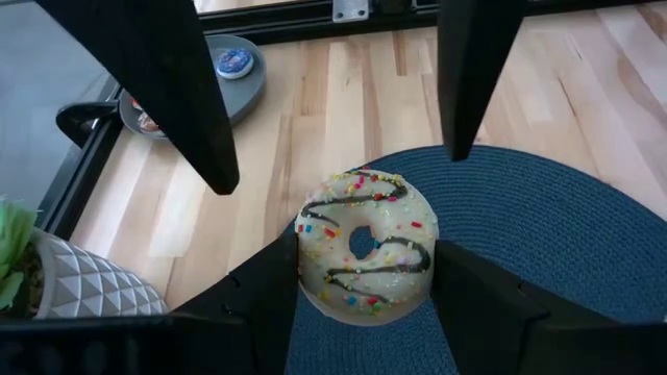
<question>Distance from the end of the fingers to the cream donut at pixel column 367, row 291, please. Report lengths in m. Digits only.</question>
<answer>0.019</answer>
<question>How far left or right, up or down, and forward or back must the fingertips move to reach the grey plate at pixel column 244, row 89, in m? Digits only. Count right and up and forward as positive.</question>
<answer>-0.131, +0.030, +0.360</answer>
